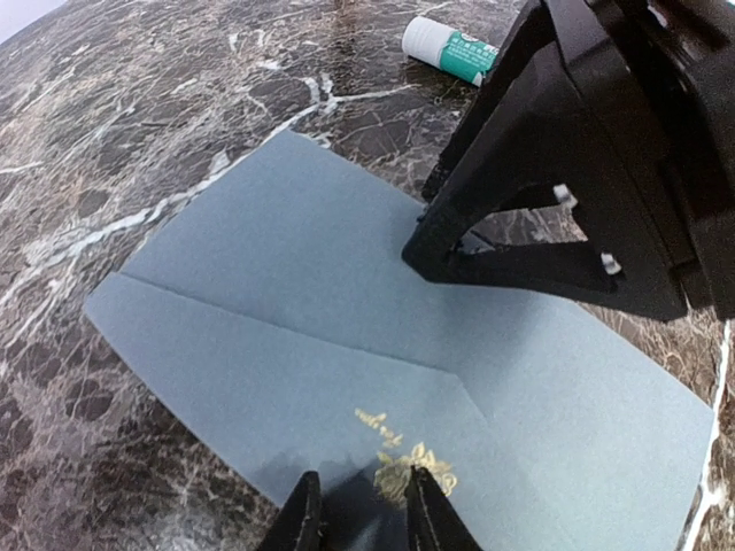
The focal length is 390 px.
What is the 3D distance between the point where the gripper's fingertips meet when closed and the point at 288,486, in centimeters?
2.2

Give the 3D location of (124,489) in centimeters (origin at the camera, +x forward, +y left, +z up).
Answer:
(9.2, 7.0, -6.3)

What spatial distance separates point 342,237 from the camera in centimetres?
13.3

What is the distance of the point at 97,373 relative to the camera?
4.23 inches

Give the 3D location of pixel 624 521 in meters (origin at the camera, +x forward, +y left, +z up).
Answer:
(0.090, -0.086, -0.079)

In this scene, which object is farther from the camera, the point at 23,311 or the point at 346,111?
the point at 346,111

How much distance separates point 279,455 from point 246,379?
24 millimetres

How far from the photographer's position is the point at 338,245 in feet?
0.432

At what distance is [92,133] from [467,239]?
0.606 ft

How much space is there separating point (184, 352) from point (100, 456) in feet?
0.147

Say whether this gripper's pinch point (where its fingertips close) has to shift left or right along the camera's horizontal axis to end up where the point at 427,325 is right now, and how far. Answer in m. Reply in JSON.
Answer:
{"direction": "right", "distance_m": 0.019}

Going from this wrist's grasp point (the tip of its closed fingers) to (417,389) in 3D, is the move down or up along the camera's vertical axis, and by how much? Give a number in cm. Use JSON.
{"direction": "up", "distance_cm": 2.2}

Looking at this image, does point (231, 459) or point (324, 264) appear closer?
point (231, 459)

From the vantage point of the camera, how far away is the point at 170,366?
0.109 meters

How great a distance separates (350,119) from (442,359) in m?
0.110

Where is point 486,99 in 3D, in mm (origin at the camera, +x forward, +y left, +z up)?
(99, -36, 50)

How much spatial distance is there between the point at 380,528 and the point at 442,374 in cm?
4.8

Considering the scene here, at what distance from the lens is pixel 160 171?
147mm

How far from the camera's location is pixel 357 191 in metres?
0.143

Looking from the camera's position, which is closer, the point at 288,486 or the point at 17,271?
the point at 288,486

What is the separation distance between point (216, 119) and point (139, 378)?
11.7 cm

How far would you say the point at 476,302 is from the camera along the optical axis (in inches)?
4.87

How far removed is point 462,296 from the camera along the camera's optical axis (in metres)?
0.124

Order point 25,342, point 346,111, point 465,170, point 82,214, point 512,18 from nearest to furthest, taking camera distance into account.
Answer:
point 465,170, point 25,342, point 82,214, point 346,111, point 512,18

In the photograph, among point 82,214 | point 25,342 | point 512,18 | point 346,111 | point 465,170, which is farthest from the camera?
point 512,18

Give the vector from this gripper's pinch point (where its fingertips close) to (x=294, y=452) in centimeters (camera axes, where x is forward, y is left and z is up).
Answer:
(0.7, 2.0, 0.6)

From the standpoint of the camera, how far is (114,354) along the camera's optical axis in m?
0.111
